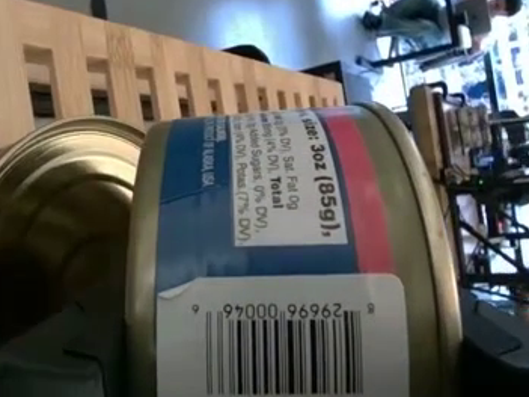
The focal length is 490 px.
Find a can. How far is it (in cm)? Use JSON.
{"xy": [294, 314], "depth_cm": 6.3}
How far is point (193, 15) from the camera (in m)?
2.026
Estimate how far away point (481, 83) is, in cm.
360.8
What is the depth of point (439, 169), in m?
1.748
